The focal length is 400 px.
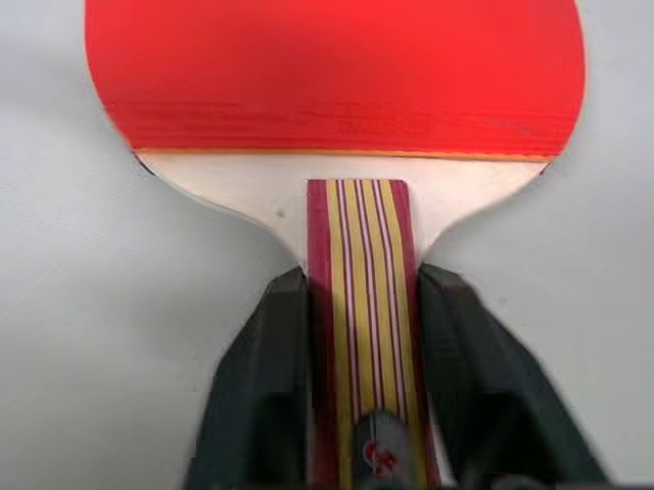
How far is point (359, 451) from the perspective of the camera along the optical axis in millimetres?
72

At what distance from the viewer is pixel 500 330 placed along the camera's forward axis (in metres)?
0.068

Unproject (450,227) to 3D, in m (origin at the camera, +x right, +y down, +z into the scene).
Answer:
(0.033, -0.005, 0.103)

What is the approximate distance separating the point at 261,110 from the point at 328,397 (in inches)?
2.81

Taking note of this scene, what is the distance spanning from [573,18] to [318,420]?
13.5 cm

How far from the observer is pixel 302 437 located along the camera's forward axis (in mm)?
62

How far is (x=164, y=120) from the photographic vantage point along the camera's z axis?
3.90 inches

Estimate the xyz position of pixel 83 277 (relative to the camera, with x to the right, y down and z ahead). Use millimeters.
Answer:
(-63, 8, 106)

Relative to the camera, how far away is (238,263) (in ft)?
0.369

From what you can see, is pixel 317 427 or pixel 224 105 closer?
pixel 317 427

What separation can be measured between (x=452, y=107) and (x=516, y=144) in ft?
0.069

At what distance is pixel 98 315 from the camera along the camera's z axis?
0.339 feet

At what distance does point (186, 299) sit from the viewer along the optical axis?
0.107 metres

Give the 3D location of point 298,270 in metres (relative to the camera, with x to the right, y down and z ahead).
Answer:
(-0.005, 0.006, 0.094)

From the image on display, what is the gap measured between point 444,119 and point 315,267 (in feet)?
0.187

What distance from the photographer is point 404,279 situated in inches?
3.39

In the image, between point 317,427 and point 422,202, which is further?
point 422,202

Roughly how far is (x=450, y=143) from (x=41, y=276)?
0.375 feet

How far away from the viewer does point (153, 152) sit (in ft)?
0.321

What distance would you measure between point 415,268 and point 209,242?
58 millimetres
